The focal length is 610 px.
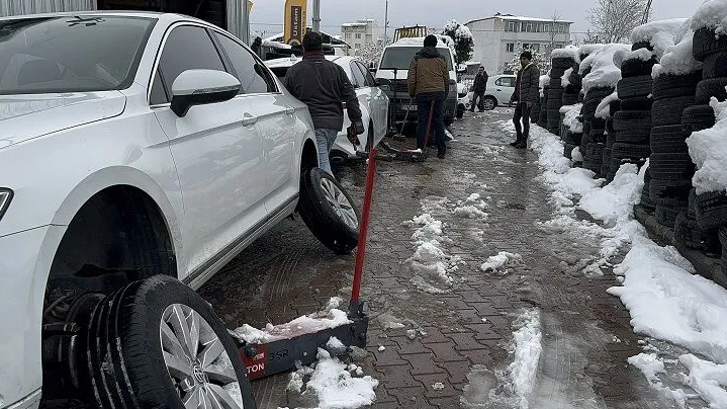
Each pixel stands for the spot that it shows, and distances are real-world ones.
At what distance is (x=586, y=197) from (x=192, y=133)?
18.7 feet

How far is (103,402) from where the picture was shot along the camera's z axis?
1922 mm

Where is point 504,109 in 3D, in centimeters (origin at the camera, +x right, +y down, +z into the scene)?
(626, -421, 2723)

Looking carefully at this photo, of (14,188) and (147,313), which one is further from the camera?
(147,313)

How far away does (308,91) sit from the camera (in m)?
5.94

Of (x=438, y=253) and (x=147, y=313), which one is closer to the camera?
(x=147, y=313)

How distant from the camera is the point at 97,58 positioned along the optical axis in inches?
119

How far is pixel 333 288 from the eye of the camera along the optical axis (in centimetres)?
452

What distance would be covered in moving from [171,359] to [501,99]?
27975 mm

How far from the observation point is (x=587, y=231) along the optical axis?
20.2 feet

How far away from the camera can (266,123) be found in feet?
13.3

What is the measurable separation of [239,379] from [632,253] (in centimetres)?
383

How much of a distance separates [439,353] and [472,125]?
15.0 metres

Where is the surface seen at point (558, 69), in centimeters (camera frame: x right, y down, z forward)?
(396, -274, 1239)

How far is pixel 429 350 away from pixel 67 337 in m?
2.16

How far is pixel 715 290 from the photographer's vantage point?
410 centimetres

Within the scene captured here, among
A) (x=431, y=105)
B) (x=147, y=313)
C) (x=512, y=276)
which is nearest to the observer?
(x=147, y=313)

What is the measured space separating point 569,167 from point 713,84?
4910 mm

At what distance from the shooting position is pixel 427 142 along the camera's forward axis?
34.7 ft

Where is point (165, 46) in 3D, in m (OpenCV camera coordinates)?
(-1.04, -0.83, 3.23)

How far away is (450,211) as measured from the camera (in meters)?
6.98

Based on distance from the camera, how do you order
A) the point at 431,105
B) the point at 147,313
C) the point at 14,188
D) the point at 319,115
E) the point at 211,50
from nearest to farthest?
the point at 14,188, the point at 147,313, the point at 211,50, the point at 319,115, the point at 431,105

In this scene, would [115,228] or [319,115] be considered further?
[319,115]
